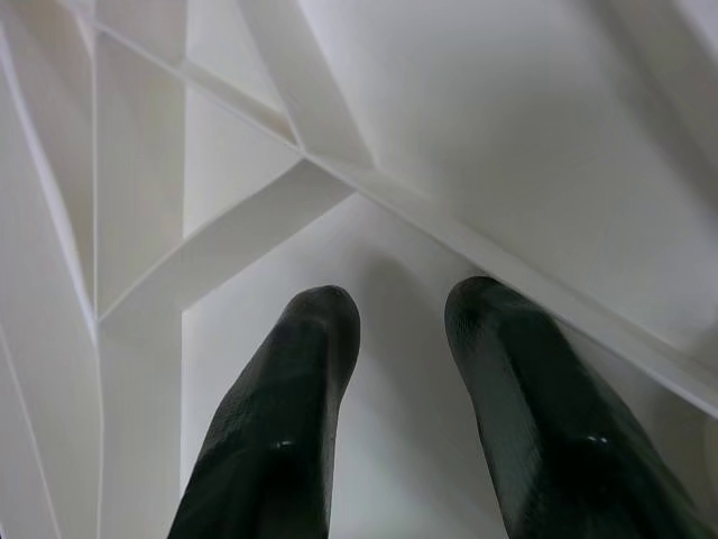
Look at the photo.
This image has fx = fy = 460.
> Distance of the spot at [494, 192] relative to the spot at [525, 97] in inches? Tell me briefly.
About 0.8 inches, straight-line.
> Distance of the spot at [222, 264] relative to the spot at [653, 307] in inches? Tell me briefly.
About 4.3 inches, straight-line.
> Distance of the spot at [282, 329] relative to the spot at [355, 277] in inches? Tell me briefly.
About 1.9 inches, straight-line.
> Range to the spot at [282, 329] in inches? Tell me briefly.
Around 3.0 inches.
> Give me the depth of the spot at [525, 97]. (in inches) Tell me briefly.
3.9 inches, roughly.
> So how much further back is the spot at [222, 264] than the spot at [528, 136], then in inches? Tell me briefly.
Close to 1.5 inches.
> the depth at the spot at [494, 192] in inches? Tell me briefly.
4.0 inches, roughly.
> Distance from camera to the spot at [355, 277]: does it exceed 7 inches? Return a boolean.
False
